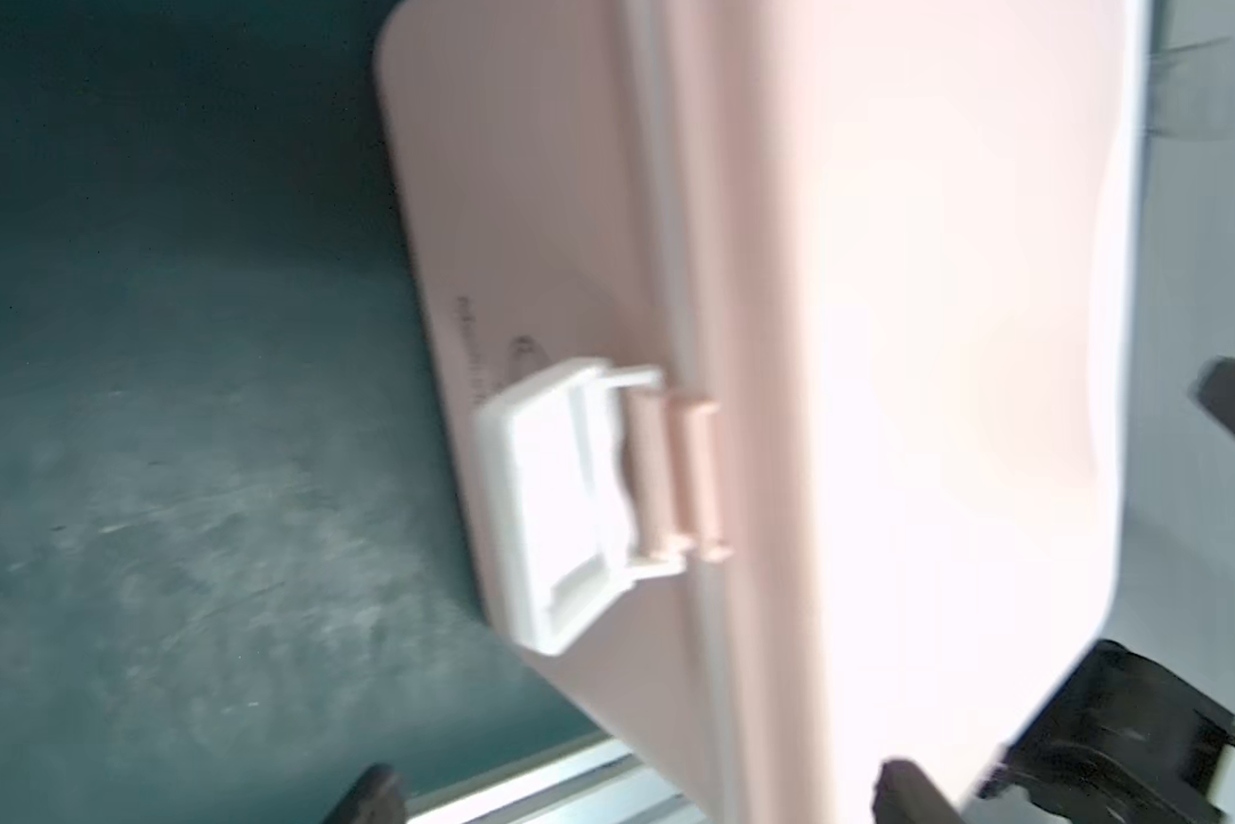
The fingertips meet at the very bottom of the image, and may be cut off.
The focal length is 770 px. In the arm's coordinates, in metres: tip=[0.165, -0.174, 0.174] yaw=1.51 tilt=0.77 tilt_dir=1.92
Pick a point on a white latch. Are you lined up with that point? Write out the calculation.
White latch: at (593, 513)
Spot straight below the gripper: (253, 494)
Gap right in the picture ≈ 0.027 m
Gap up in the picture ≈ 0.020 m, after correcting for the viewing angle (in raw pixels, the point is below the landing spot)
Picture right, in the arm's axes = (cos(yaw), sin(yaw)) = (cos(1.51), sin(1.51)) = (0.061, 0.998)
Picture up, in the arm's axes = (-sin(yaw), cos(yaw)) = (-0.998, 0.061)
Move = gap right × picture right + gap up × picture up = 0.027 × (0.061, 0.998) + 0.020 × (-0.998, 0.061) = (-0.018, 0.028) m
Target = tip + move = (0.165, -0.174) + (-0.018, 0.028) = (0.147, -0.146) m
Distance to move = √((-0.018)² + 0.028²) = 0.033 m
Lined up (within 0.02 m)? 0.033 ≥ 0.02, so no
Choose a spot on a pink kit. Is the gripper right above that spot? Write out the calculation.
Pink kit: at (768, 108)
Spot straight below the gripper: (253, 494)
Gap right in the picture ≈ 0.045 m
Gap up in the picture ≈ 0.086 m
Picture right, in the arm's axes = (cos(yaw), sin(yaw)) = (cos(1.51), sin(1.51)) = (0.061, 0.998)
Picture up, in the arm's axes = (-sin(yaw), cos(yaw)) = (-0.998, 0.061)
Move = gap right × picture right + gap up × picture up = 0.045 × (0.061, 0.998) + 0.086 × (-0.998, 0.061) = (-0.083, 0.050) m
Target = tip + move = (0.165, -0.174) + (-0.083, 0.050) = (0.082, -0.124) m
Distance to move = √((-0.083)² + 0.050²) = 0.097 m
Lined up (within 0.02 m)? 0.097 ≥ 0.02, so no
